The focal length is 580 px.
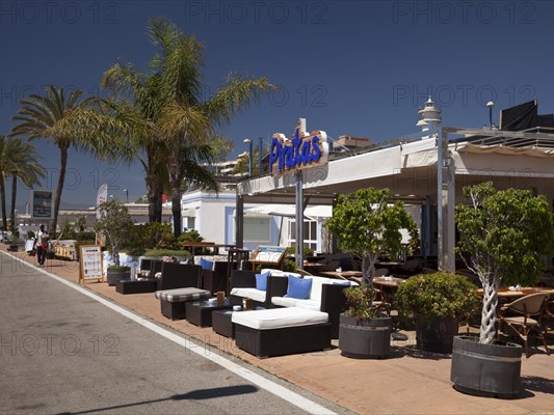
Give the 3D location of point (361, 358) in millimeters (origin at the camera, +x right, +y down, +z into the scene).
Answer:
(1100, 1975, 7592)

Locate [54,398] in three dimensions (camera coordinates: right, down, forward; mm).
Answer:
(-2200, 1897, 5804)

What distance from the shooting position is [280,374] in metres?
6.86

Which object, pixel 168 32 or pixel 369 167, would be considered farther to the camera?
pixel 168 32

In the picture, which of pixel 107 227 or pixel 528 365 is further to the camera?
pixel 107 227

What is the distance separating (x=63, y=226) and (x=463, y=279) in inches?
1388

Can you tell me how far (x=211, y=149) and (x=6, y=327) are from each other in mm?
12970

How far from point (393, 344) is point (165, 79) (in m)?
14.4

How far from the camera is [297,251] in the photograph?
14220 mm

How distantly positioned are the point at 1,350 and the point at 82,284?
9264mm

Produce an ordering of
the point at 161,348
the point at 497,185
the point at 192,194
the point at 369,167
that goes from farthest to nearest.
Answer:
1. the point at 192,194
2. the point at 497,185
3. the point at 369,167
4. the point at 161,348

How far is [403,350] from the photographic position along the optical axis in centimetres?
815

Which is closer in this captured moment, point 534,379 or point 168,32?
point 534,379

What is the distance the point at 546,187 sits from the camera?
1609cm

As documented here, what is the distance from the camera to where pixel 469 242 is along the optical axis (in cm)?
648

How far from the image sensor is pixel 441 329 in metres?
7.98

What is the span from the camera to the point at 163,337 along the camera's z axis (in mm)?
9062

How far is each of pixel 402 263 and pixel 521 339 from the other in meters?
7.02

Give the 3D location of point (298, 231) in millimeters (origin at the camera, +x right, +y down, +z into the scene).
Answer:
(533, 596, 14212)

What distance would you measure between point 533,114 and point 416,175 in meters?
3.36

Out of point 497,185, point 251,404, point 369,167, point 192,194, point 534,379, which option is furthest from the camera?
point 192,194

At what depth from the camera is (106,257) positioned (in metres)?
19.8

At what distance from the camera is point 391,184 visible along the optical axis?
16369mm
